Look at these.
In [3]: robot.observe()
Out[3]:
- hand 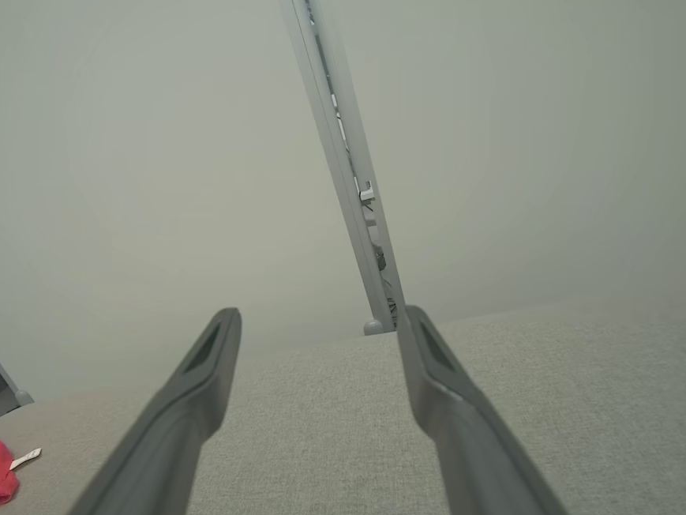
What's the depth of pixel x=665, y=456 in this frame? 0.227 m
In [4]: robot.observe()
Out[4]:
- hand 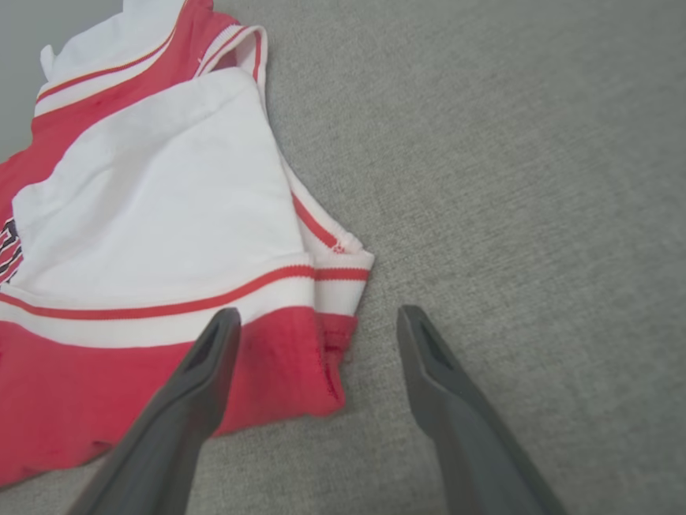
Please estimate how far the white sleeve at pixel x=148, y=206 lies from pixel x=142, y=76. 0.103 m
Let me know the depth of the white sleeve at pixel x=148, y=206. 0.154 m
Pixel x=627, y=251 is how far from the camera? 0.095 m
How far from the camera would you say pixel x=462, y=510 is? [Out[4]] 0.064 m
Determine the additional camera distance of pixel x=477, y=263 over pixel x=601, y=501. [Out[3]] 0.502 m
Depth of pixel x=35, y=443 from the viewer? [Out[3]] 0.422 m
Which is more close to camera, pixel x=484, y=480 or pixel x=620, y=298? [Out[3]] pixel x=484, y=480
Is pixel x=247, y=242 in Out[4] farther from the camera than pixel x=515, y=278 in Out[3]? no
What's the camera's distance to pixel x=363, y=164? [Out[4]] 0.139 m
